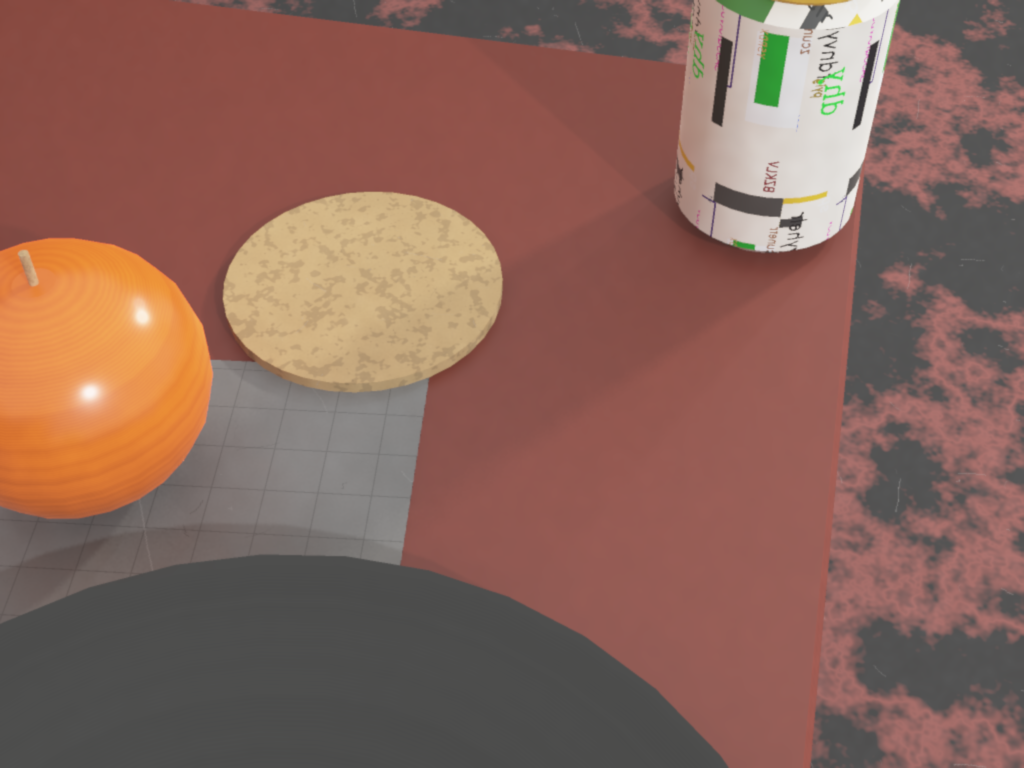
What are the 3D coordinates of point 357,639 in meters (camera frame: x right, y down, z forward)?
(-0.038, 0.064, 0.345)

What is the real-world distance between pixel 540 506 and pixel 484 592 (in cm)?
5.3

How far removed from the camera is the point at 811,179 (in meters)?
0.436

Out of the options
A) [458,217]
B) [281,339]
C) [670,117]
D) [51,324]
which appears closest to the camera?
[51,324]

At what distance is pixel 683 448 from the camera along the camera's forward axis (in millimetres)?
408

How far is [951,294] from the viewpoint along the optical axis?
142.9cm

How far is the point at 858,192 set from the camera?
48.8 cm

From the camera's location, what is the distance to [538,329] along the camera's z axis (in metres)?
0.442

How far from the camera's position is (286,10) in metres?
1.796

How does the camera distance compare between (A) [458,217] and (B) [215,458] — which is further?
(A) [458,217]

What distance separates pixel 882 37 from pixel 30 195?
0.293 m

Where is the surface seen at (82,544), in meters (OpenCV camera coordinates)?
(-0.119, 0.045, 0.385)

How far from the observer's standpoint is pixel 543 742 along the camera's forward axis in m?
0.328

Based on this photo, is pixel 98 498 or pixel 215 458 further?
pixel 215 458

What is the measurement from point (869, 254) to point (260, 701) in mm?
1233

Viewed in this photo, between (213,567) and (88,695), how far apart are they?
43mm

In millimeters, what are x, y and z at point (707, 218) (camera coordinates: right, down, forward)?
(65, -55, 459)

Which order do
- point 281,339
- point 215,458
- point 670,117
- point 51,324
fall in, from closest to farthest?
point 51,324 → point 215,458 → point 281,339 → point 670,117

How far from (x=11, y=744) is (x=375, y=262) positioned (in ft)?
0.636

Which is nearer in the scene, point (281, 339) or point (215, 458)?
point (215, 458)

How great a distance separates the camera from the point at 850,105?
42.0 centimetres

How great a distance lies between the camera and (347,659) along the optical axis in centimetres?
34.3

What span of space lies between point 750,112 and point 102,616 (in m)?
0.236
